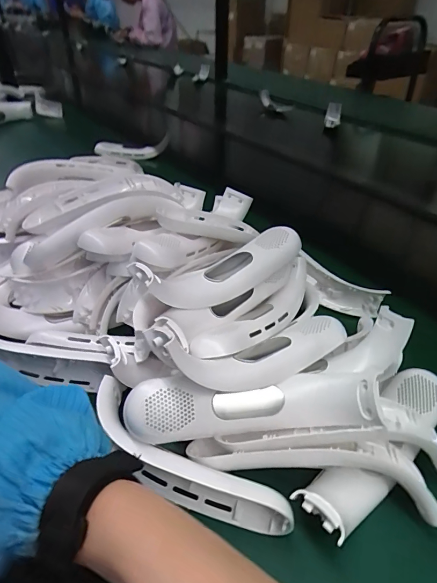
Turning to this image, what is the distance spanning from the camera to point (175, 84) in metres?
1.934

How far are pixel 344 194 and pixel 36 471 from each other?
6.482 feet

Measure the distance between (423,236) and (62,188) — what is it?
78.92 inches

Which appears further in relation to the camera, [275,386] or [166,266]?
[166,266]

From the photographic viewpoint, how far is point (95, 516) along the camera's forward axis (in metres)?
0.177

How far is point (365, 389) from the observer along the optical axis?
0.963ft

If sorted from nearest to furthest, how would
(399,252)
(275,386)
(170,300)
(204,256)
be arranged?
(275,386), (170,300), (204,256), (399,252)

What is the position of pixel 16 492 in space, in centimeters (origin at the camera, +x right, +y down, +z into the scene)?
(-10.1, 10.0, 18.9)

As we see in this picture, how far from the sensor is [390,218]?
1953mm

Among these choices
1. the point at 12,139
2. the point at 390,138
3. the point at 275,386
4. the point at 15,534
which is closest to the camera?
the point at 15,534

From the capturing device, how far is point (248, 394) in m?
0.324

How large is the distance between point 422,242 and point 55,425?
219.5 cm

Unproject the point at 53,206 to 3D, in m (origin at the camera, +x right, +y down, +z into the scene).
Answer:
(-0.212, -0.109, 0.487)

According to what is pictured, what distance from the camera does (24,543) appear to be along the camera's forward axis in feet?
0.616

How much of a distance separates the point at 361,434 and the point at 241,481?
0.098 meters

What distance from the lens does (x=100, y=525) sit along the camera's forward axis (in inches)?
6.84

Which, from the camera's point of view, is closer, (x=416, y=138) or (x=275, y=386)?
(x=275, y=386)

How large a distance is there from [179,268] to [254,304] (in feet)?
0.304

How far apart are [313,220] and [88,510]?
218.6cm

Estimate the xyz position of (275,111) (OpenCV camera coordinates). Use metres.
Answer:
(0.210, -0.661, 1.389)

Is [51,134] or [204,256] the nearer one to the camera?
[204,256]

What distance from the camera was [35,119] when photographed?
3.922ft

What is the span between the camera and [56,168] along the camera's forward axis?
546 millimetres
